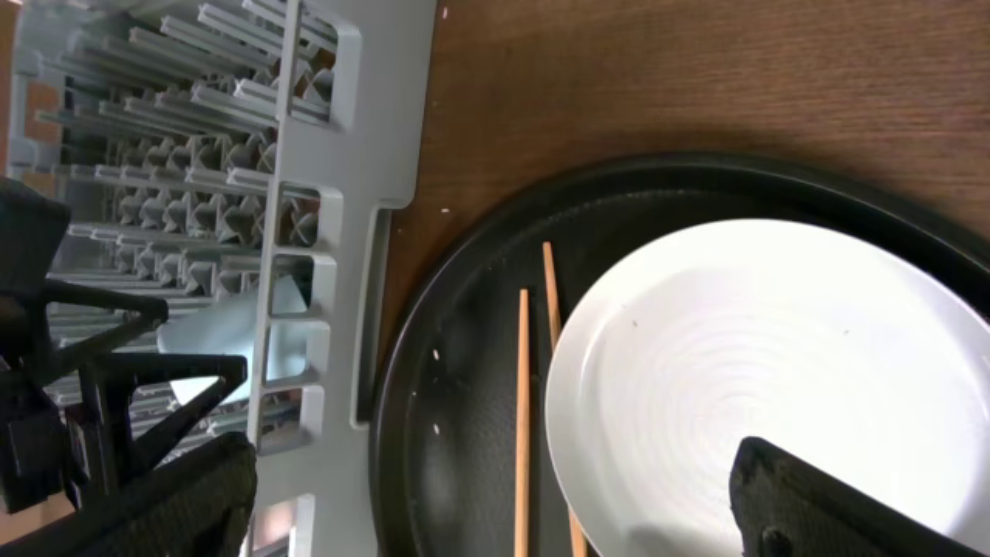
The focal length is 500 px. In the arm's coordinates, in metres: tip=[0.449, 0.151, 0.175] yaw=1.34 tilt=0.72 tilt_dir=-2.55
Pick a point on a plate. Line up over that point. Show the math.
Plate: at (761, 330)
Going straight down, the gripper lands at: (689, 362)
Gap right in the image ≈ 0.032 m
Gap up in the image ≈ 0.017 m
Image right, in the arm's axes = (cos(yaw), sin(yaw)) = (cos(1.34), sin(1.34)) = (0.229, 0.973)
Image up, in the arm's axes = (-sin(yaw), cos(yaw)) = (-0.973, 0.229)
Move = gap right × image right + gap up × image up = 0.032 × (0.229, 0.973) + 0.017 × (-0.973, 0.229) = (-0.009, 0.035) m
New position = tip + move = (0.449, 0.151) + (-0.009, 0.035) = (0.440, 0.186) m
Distance to move = √((-0.009)² + 0.035²) = 0.036 m
Lined up before moving (within 0.02 m)? 0.036 ≥ 0.02, so no
